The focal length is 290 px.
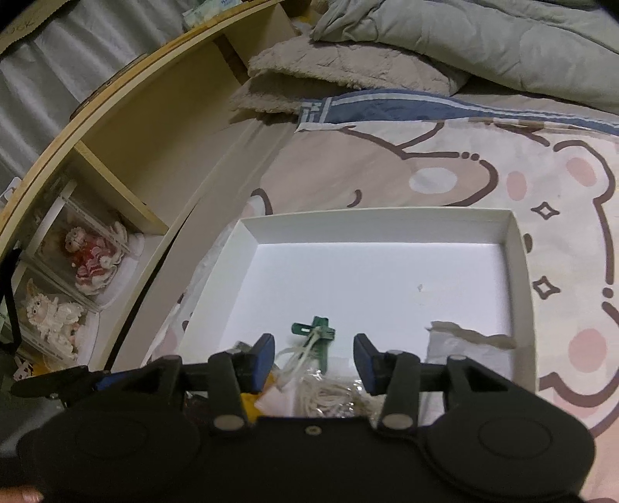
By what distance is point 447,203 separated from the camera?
319 mm

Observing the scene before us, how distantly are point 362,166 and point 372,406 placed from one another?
1.064 feet

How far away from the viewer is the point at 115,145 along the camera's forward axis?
549 mm

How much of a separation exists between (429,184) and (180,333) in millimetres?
365

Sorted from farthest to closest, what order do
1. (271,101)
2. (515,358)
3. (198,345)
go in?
(271,101) > (198,345) > (515,358)

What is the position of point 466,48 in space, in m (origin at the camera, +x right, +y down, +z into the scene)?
(0.271, -0.396, 0.351)

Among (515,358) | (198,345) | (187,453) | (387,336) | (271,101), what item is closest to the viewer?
(187,453)

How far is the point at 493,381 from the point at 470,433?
0.03 meters

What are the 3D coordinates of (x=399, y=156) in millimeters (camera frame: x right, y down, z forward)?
(120, -162, 382)

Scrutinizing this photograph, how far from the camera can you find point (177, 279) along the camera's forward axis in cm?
43.4

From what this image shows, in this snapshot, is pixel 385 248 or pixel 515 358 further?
pixel 385 248

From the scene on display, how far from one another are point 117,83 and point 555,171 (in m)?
0.68

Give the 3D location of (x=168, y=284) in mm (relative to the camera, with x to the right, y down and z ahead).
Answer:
(-248, 26, 441)

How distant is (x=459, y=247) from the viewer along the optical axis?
276 millimetres

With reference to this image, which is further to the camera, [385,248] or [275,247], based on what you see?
[275,247]

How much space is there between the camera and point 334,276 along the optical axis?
31.3cm

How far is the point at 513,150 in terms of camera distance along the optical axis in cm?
29.7

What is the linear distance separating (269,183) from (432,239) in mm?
249

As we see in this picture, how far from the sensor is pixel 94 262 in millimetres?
443

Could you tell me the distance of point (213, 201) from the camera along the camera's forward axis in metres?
0.52

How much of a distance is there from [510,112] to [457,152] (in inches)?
6.42

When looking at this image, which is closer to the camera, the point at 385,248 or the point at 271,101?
the point at 385,248

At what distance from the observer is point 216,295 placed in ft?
1.04
